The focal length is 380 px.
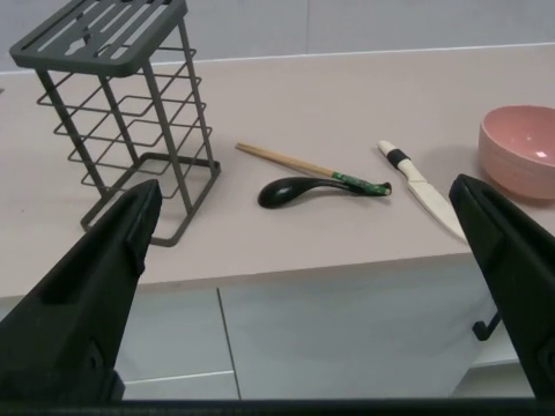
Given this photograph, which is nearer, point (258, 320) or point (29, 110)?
point (258, 320)

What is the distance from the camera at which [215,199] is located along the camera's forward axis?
1.515 ft

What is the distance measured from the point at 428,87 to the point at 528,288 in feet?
2.307

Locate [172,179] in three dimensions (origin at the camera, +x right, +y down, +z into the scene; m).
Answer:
(-0.135, -0.036, 0.490)

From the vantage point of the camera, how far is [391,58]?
822mm

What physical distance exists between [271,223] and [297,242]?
0.041m

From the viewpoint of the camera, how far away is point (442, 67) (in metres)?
0.784

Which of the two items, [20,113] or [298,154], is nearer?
[298,154]

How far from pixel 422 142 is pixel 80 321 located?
1.821 ft

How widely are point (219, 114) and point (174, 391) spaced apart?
434 millimetres

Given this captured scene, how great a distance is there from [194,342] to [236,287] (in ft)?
0.445

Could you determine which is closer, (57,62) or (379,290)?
(57,62)

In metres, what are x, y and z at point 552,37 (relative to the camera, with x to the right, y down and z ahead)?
(0.646, -0.401, 0.878)

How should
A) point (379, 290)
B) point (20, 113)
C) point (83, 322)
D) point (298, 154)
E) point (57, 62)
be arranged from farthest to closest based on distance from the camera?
point (20, 113) → point (298, 154) → point (379, 290) → point (57, 62) → point (83, 322)

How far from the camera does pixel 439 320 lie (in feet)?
1.635

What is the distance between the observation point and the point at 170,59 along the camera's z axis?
81.6 centimetres

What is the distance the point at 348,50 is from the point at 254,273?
654mm

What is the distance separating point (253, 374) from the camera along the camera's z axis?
54.2 cm

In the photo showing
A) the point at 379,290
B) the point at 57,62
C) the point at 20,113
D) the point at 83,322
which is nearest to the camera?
the point at 83,322

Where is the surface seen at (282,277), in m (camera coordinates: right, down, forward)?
(0.005, 0.070, 0.379)

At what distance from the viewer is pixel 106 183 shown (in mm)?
485

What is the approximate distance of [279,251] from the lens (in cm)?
39.5

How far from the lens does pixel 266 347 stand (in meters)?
0.492
